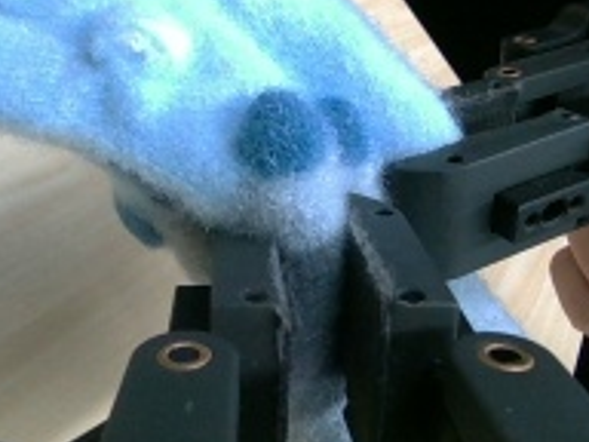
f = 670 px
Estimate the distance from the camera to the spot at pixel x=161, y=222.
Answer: about 0.106 meters
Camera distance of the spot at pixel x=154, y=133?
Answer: about 0.093 meters
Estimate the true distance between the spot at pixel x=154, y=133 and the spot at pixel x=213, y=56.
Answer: about 0.014 meters
